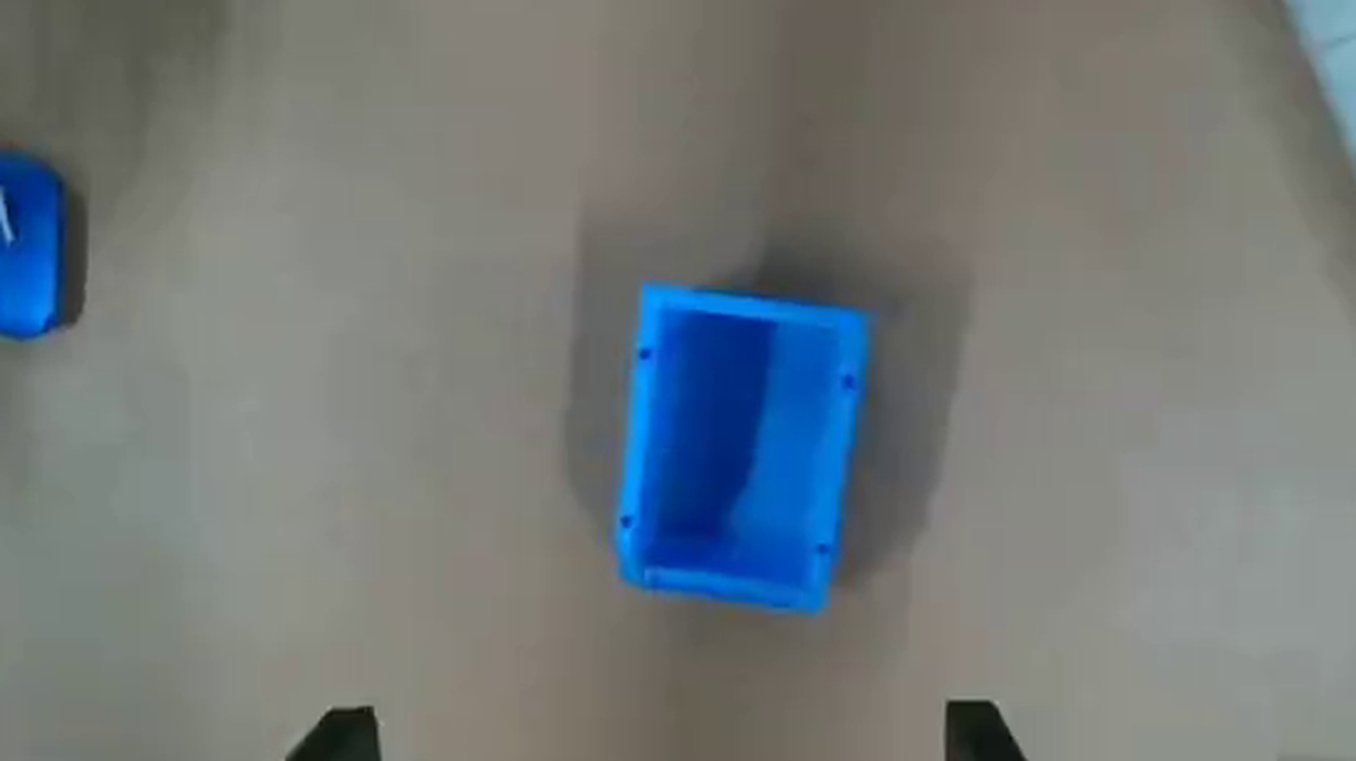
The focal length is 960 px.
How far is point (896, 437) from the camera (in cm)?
55.5
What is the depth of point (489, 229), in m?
0.56
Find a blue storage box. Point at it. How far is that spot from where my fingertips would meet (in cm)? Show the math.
Where the fingertips would meet: pixel (672, 710), depth ≈ 15.6 cm
Blue storage box: pixel (747, 382), depth ≈ 55.6 cm
Forward = object depth - fingertip depth = 55.6 - 15.6 = 40.0 cm
Right of the fingertips ≈ 2.2 cm
Down from the fingertips ≈ -4.9 cm
Distance = sqrt(forward^2 + right^2 + down^2) = sqrt(40.0^2 + 2.2^2 + (-4.9)^2) = 40.4 cm
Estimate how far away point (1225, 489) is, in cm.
54.2
